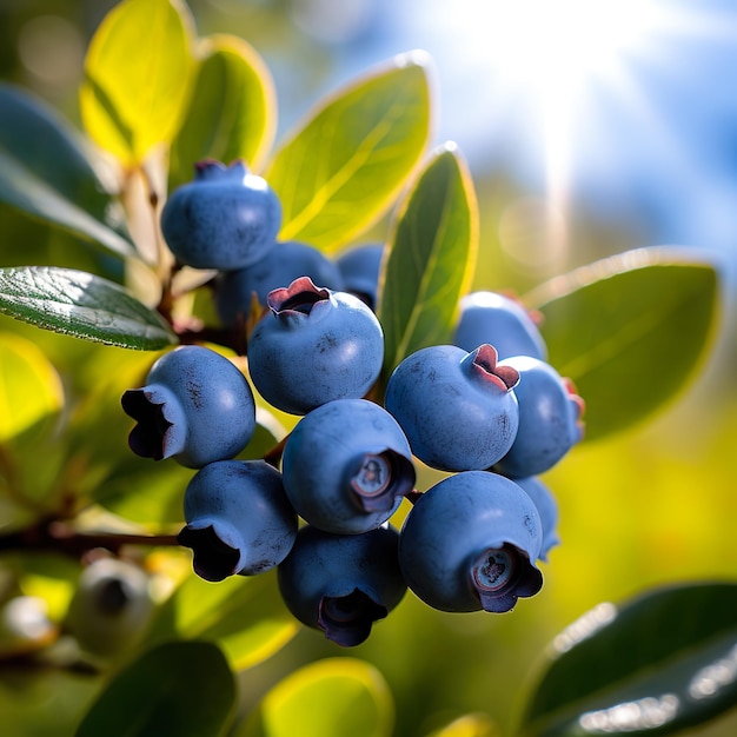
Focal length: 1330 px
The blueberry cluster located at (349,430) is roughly 5.3 cm across.
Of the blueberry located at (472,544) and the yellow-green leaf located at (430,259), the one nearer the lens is the blueberry.
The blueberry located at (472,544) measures 1.5 cm across.
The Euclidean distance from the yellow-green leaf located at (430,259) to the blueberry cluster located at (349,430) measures 3.5 cm.
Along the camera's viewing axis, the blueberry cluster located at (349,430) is 12.7 cm out.
